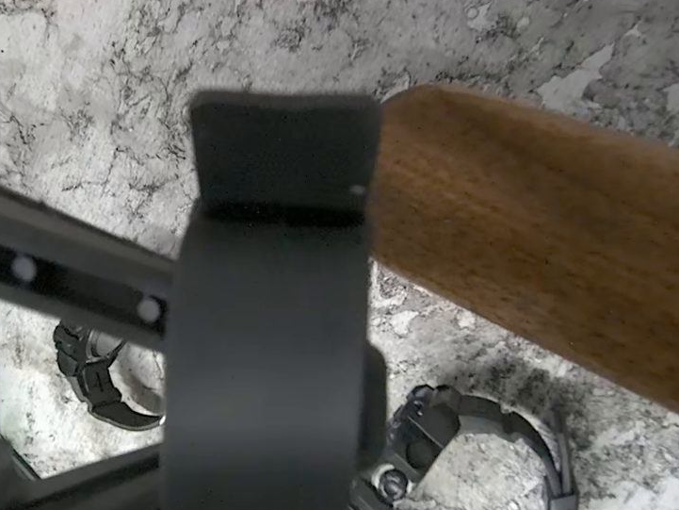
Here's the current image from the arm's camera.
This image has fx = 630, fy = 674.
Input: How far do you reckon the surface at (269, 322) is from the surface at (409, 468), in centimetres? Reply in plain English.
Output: About 14.7 cm apart.
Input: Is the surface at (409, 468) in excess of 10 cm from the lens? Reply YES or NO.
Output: YES
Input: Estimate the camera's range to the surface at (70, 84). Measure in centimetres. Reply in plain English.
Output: I'd say 37.8 cm.
